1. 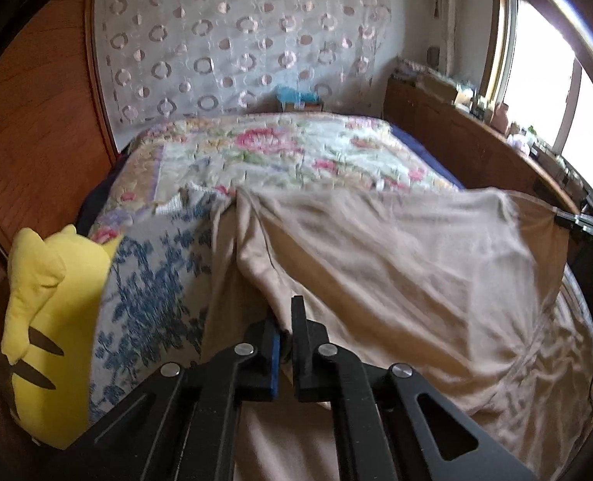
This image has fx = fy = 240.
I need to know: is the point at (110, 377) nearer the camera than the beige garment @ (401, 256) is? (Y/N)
Y

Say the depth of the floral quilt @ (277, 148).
81.0 centimeters

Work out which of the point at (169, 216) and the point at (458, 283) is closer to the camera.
The point at (458, 283)

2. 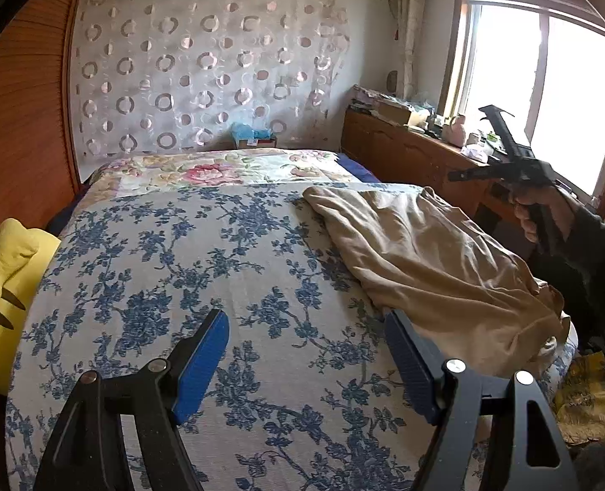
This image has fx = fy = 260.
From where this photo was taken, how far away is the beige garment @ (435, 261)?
29.2 centimeters

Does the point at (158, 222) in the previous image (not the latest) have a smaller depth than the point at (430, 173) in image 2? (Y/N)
Y

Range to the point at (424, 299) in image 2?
23.2 centimeters

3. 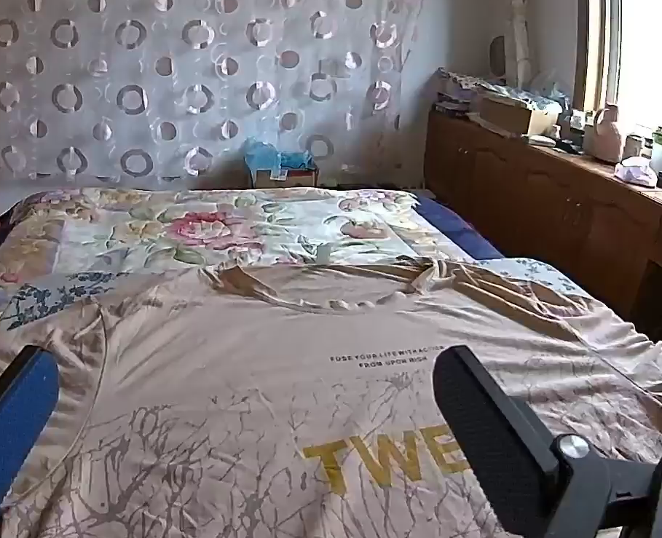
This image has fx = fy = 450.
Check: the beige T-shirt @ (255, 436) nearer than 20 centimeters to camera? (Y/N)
N

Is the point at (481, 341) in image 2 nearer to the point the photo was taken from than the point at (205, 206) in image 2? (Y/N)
Y

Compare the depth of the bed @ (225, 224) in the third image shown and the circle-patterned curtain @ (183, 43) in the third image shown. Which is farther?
The circle-patterned curtain

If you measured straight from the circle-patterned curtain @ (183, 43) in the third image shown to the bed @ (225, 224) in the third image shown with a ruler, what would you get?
108.6 centimeters

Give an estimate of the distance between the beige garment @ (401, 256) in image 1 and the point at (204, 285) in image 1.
15.3 centimeters

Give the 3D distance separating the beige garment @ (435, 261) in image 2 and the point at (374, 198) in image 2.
15.4 centimeters

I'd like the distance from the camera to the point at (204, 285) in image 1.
15.8 centimeters

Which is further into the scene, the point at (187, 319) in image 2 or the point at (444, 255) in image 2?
The point at (444, 255) in image 2

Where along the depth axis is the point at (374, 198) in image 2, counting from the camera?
40.3 centimeters

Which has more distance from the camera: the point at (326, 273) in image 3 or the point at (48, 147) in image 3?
The point at (48, 147) in image 3

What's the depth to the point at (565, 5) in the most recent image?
171.8 centimeters

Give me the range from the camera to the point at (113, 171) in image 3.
185.8 centimeters

